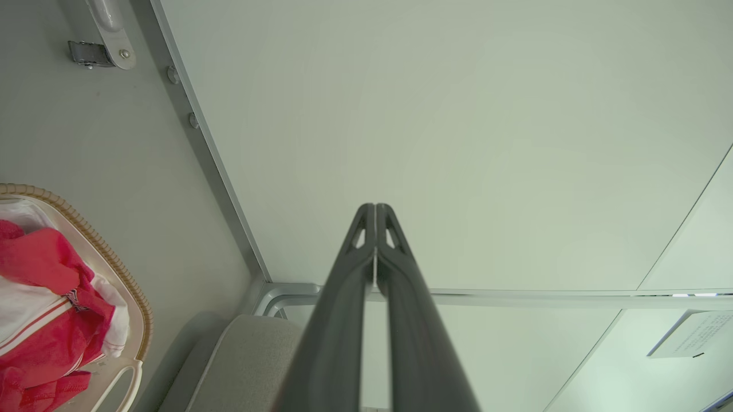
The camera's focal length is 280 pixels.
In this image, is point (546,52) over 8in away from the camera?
yes

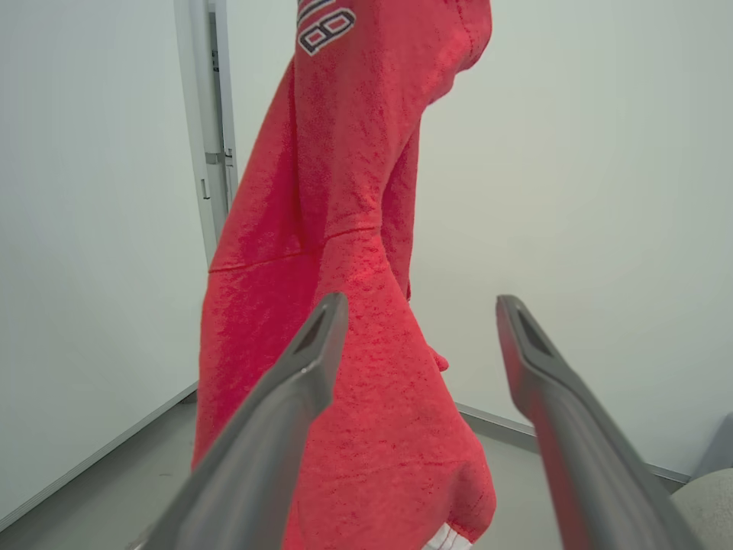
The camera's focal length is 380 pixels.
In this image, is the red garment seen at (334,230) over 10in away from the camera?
no

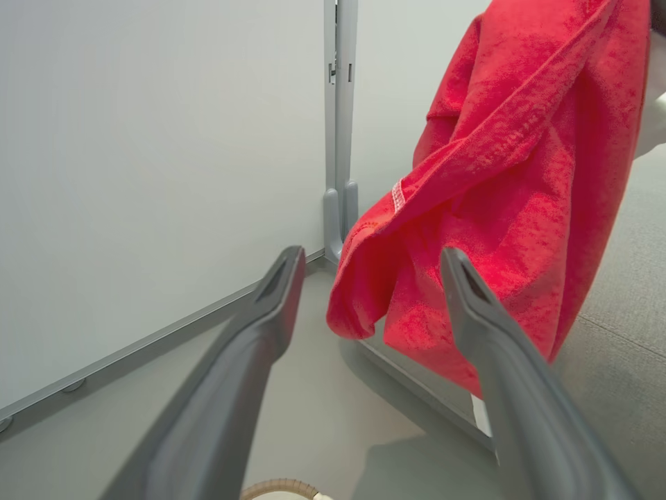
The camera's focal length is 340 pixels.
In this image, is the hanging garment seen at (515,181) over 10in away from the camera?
no

